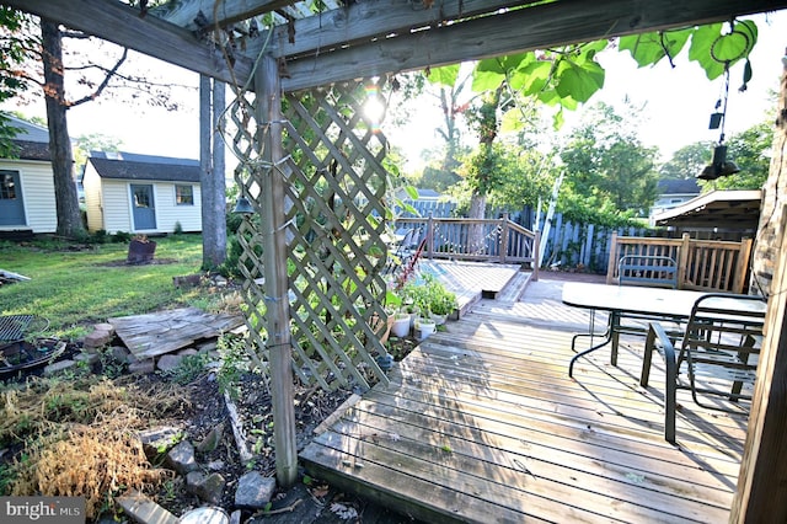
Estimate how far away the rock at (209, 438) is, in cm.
193.9
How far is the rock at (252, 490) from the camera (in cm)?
168.0
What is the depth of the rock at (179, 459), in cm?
181.5
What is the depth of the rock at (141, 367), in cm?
282.8
